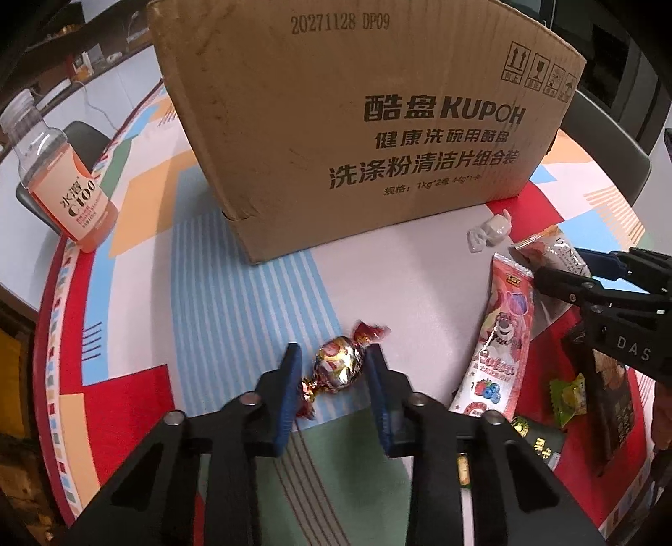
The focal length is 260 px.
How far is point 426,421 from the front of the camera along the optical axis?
6.8 centimetres

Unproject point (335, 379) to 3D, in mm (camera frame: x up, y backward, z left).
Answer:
(-43, -112, -1)

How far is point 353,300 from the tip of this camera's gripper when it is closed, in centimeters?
3.2

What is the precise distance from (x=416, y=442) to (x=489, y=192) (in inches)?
6.96

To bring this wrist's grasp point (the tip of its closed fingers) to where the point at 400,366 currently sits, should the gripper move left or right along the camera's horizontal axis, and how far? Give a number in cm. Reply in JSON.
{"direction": "right", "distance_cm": 3.6}

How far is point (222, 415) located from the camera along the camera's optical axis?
7.1 centimetres

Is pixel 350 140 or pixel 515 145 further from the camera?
pixel 515 145

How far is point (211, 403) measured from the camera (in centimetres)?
11.9

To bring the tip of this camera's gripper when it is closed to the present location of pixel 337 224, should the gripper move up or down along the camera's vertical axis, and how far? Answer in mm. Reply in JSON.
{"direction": "up", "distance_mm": 70}

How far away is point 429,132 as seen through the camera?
0.099 m

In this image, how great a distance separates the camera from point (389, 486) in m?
0.097

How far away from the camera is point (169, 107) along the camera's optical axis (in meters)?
0.345

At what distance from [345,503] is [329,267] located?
0.437ft

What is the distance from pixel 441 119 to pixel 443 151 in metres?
0.022

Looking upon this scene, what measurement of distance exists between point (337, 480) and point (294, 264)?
124 mm

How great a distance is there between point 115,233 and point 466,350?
0.311 meters

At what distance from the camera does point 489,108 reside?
89 mm

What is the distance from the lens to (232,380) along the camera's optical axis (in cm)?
12.5

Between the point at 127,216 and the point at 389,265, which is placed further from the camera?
the point at 127,216

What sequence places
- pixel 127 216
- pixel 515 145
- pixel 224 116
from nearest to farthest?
pixel 224 116 < pixel 515 145 < pixel 127 216

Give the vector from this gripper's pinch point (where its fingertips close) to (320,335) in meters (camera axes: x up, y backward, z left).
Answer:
(0.008, -0.005, 0.006)

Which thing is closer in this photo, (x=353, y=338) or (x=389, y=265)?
(x=353, y=338)

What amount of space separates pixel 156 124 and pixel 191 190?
0.926ft

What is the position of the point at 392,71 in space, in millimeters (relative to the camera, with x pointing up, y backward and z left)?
(78, -68, -22)

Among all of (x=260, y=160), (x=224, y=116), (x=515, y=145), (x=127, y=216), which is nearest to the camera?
(x=224, y=116)

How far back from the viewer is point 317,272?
0.503ft

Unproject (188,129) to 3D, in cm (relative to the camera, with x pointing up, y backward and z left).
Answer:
(5.5, -6.8, 5.1)
